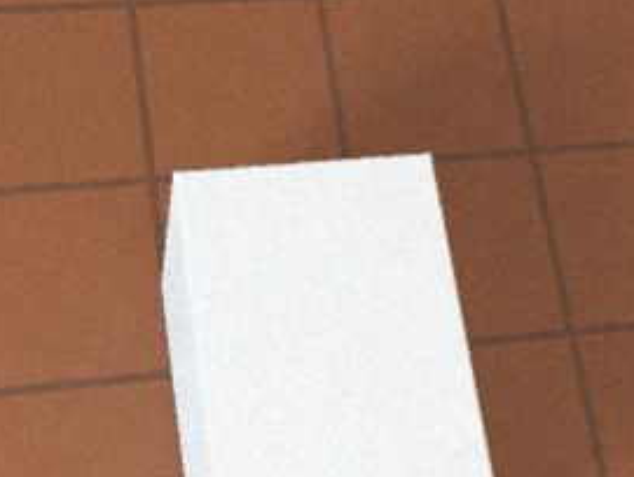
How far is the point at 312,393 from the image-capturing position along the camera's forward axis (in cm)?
19.1

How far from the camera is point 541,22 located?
0.302m

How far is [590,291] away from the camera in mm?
277

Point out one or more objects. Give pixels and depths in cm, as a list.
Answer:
- box (328, 422): 19.0 cm

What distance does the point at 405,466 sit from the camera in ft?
0.620

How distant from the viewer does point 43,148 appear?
267 millimetres
